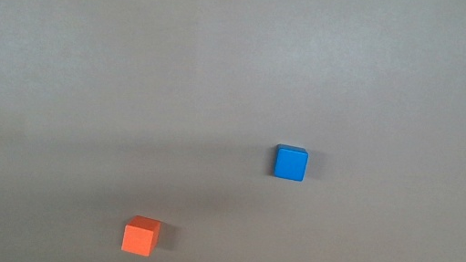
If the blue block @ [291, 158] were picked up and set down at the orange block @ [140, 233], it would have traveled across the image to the left.
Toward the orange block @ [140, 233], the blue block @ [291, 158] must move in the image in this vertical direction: down.
